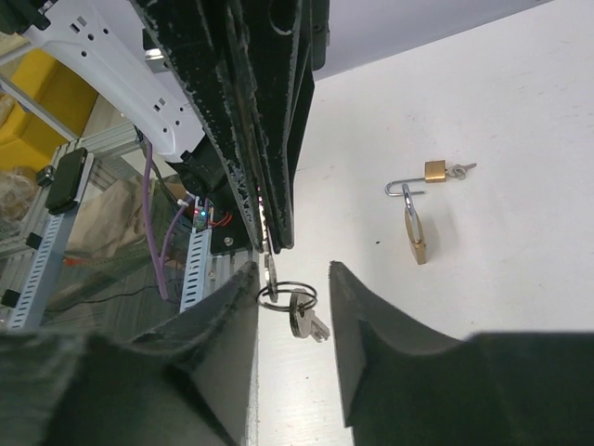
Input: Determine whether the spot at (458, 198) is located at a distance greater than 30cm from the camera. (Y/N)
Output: Y
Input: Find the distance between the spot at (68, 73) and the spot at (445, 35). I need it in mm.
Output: about 2737mm
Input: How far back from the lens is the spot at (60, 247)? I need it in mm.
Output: about 739mm
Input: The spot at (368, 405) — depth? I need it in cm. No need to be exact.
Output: about 7cm
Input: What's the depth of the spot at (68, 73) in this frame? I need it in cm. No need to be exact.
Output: about 250cm
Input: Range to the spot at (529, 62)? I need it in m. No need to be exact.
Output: about 0.53m
